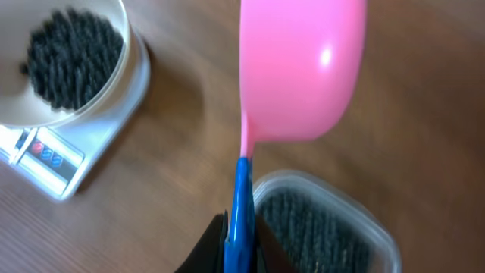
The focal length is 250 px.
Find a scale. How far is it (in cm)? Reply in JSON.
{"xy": [53, 155], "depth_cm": 28.6}
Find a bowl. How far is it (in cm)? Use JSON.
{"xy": [26, 112], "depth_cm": 25.2}
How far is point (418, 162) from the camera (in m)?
0.311
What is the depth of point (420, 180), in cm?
30.8
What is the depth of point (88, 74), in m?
0.263
